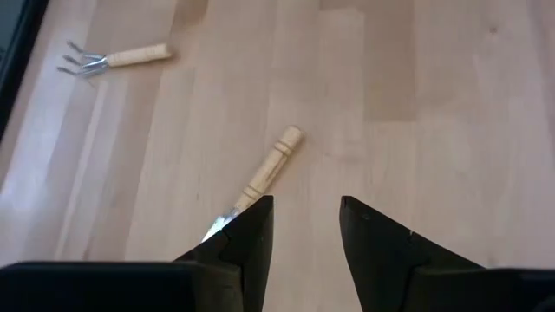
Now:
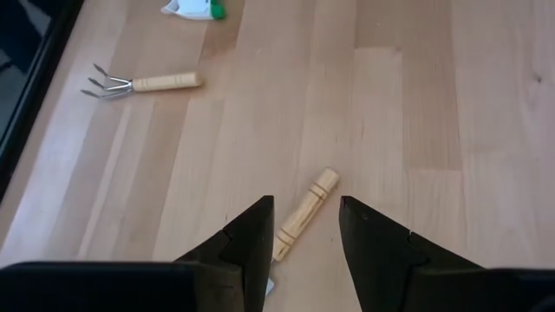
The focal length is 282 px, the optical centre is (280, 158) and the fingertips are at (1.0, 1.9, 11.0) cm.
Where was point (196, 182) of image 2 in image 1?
[170, 150]
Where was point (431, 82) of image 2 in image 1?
[391, 39]
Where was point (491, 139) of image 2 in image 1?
[445, 92]
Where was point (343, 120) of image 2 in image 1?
[307, 81]
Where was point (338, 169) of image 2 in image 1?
[302, 127]
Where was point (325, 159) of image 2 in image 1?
[291, 119]
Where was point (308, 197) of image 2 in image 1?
[272, 154]
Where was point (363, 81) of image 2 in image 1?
[327, 42]
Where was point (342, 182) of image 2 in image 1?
[306, 139]
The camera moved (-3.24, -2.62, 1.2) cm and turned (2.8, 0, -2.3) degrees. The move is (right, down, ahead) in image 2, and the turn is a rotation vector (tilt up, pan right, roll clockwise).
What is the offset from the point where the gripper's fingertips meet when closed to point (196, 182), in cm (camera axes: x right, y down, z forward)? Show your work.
In image 1: (170, 150)
Lens distortion: small
With the camera's turn undone = (170, 150) rotated by (-2.8, 0, 2.3) degrees = (170, 159)
Parallax in x = 170 - 196 = -26 px
Pixels from centre = 170 - 280 = -110 px
Depth = (focal length * move right - pixels from centre * move ahead) / parallax = (282 * (-3.24) - (-110) * 1.2) / (-26) = (-913.68 - (-132)) / (-26) = -781.68 / (-26) = 30.1 cm
Right of the camera = (x - centre x) * depth / focal length = (196 - 280) * 30.1 / 282 = -9.0 cm
Down from the camera = (y - centre y) * depth / focal length = (182 - 158) * 30.1 / 282 = 2.6 cm
Offset = (right, down, depth) - fingertips = (-9.0, 2.6, 30.1) - (1.0, 1.9, 11.0) = (-10.0, 0.7, 19.1) cm
Would closing now pinch that exact spot? no
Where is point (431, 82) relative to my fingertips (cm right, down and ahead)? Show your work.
In image 1: (391, 39)
Lens distortion: small
With the camera's turn undone = (391, 39) rotated by (-2.8, 0, 2.3) degrees = (393, 59)
Parallax in x = 393 - 431 = -38 px
Pixels from centre = 393 - 280 = 113 px
Depth = (focal length * move right - pixels from centre * move ahead) / parallax = (282 * (-3.24) - 113 * 1.2) / (-38) = (-913.68 - 135.6) / (-38) = -1049.28 / (-38) = 27.6 cm
Right of the camera ≈ 15.0 cm
Down from the camera ≈ -7.5 cm
Offset = (right, down, depth) - fingertips = (15.0, -7.5, 27.6) - (1.0, 1.9, 11.0) = (14.0, -9.4, 16.6) cm
Would closing now pinch that exact spot? no
